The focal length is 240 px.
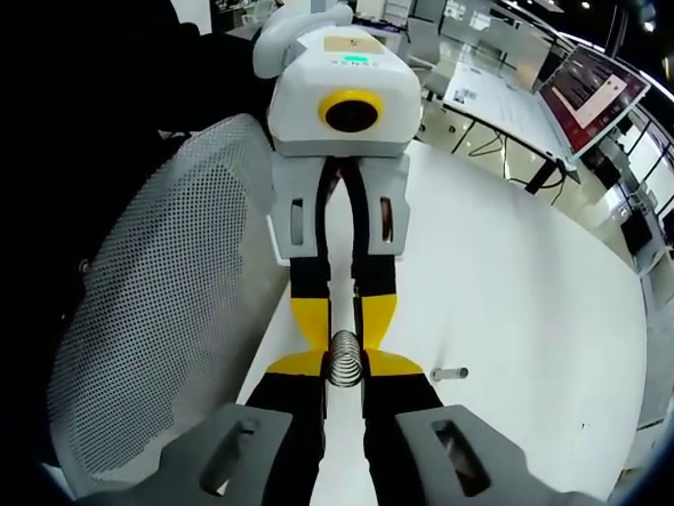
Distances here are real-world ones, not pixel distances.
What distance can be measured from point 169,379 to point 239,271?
14.0cm

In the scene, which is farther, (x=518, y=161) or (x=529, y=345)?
(x=518, y=161)

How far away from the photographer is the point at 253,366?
0.751 feet

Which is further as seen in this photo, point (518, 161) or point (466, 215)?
point (518, 161)

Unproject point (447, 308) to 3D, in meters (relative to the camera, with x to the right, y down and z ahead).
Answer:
(0.137, 0.070, 0.275)

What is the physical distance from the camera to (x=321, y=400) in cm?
7.1

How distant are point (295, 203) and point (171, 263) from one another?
0.13m

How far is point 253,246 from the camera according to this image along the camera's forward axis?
25.6 cm

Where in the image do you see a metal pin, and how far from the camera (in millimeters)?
(450, 375), 196 millimeters

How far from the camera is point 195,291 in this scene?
0.647 feet

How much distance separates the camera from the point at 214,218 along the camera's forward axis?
0.20 metres

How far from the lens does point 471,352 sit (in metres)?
0.25

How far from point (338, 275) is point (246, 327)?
12.6 cm

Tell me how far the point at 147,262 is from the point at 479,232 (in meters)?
0.42

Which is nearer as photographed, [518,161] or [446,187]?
[446,187]

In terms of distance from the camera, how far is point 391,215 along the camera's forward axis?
0.13 m

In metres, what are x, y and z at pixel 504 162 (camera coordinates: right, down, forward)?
(1.512, -0.804, 1.698)

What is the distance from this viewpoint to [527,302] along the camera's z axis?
285 mm
